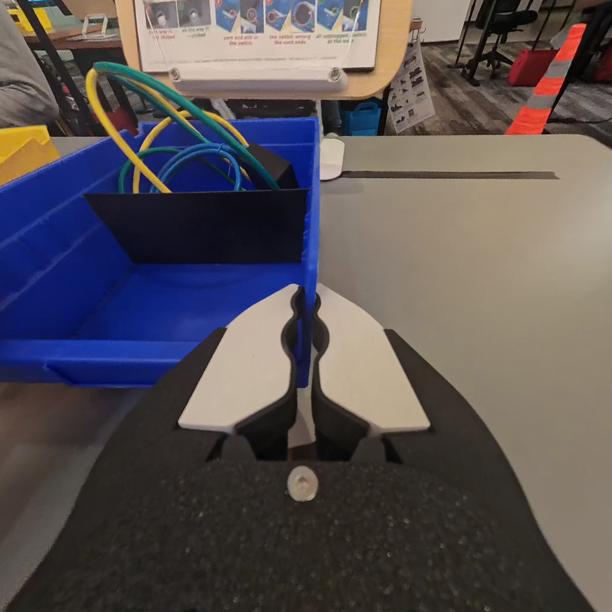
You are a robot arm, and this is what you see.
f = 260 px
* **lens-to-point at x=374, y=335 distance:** 0.093 m.
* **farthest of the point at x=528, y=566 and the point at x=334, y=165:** The point at x=334, y=165.
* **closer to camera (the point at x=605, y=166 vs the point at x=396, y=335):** The point at x=396, y=335.
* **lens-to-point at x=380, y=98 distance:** 2.126 m.
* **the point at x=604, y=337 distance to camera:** 0.218 m.
